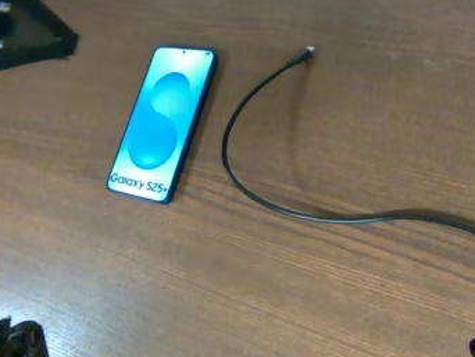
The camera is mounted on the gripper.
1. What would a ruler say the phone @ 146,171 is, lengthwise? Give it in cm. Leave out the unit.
15.7
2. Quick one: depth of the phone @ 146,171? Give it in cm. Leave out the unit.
43.1
